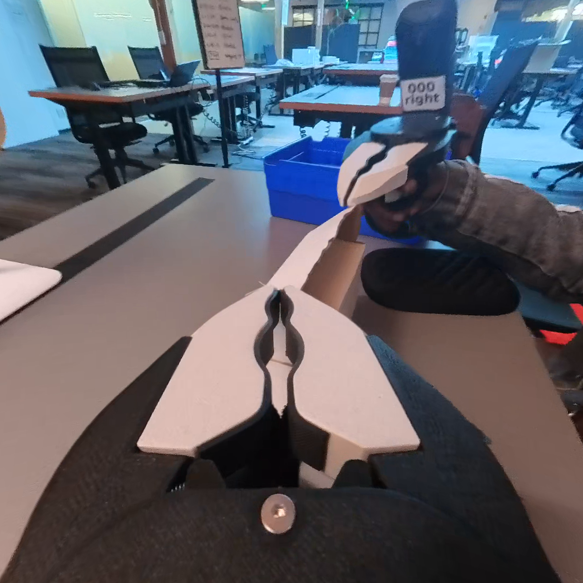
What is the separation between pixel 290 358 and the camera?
10.3 centimetres

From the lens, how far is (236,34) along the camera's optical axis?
1482 mm

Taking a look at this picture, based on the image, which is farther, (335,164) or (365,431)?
(335,164)

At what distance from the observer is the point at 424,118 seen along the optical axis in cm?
30.6

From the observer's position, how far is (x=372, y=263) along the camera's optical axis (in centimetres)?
40.4

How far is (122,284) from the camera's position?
0.380m

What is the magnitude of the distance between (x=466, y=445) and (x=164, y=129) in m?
5.410

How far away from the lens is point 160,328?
1.041ft

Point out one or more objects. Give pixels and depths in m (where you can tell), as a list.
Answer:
- mailer box (329, 264)
- table (121, 302): 0.353 m

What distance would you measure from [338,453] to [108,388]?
0.871ft

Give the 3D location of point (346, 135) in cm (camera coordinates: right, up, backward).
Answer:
(31.3, 89.8, -179.5)

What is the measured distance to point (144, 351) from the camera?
11.44 inches

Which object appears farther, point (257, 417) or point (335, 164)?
point (335, 164)

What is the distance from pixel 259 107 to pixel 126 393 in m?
5.438

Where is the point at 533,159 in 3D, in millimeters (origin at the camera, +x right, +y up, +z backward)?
(2779, 1497, -3625)

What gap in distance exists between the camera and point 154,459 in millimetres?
58

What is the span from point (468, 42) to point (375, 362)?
23.650 feet

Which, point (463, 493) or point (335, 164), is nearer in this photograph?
point (463, 493)
